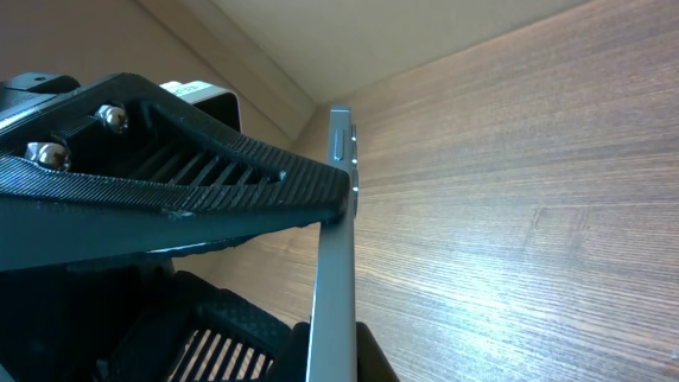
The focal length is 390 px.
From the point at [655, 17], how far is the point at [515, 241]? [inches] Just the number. 9.9
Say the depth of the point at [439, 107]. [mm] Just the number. 538
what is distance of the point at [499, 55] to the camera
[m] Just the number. 0.511
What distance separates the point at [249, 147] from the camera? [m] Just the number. 0.095
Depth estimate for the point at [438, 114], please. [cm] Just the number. 52.7
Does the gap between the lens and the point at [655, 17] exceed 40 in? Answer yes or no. No
